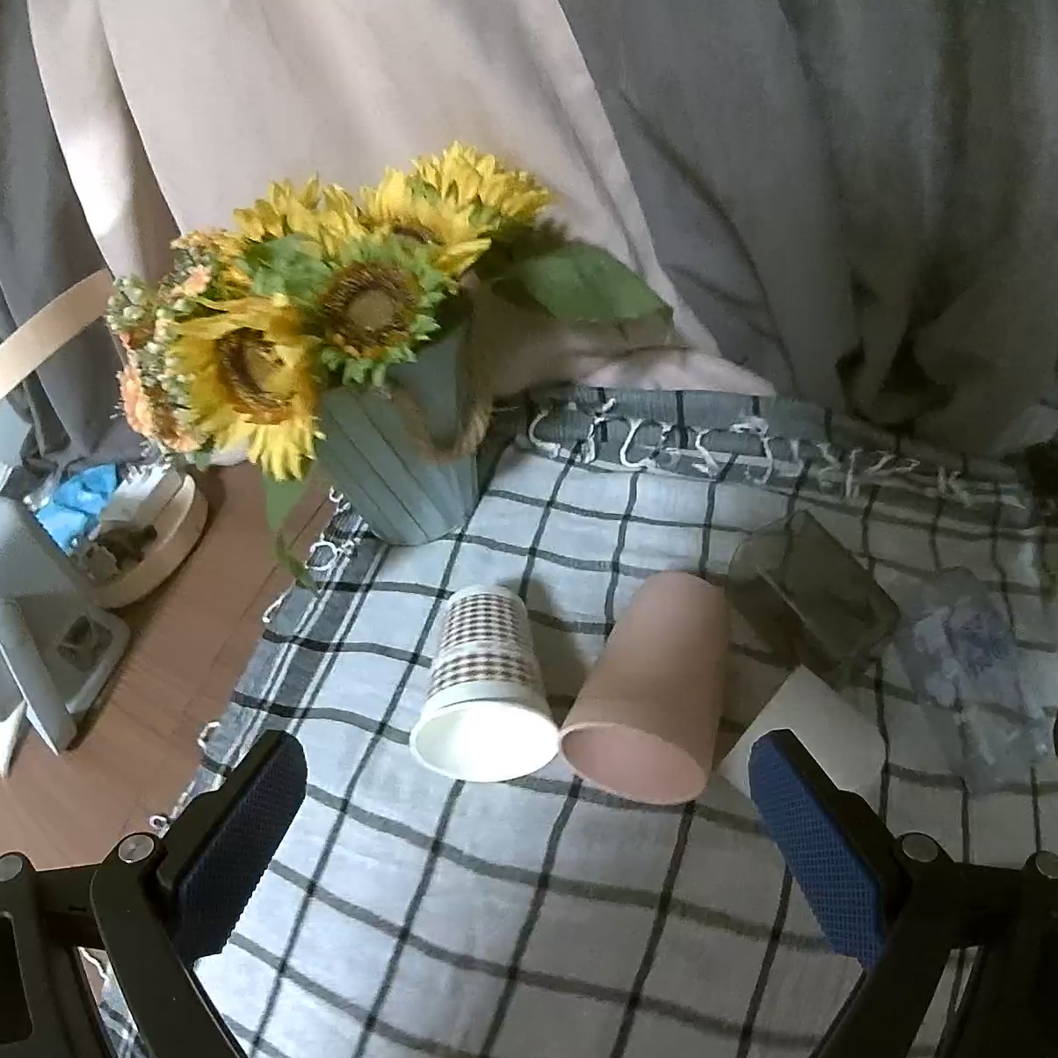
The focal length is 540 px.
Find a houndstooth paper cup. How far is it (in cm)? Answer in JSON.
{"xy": [487, 723], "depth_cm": 25.4}
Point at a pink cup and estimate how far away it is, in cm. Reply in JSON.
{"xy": [643, 723], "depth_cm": 21.7}
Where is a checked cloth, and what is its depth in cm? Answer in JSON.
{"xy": [540, 950], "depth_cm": 21.9}
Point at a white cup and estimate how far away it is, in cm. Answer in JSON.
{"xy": [838, 735], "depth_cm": 20.6}
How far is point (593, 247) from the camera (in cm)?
32.2
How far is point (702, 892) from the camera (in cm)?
22.4
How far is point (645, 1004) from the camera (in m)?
0.192
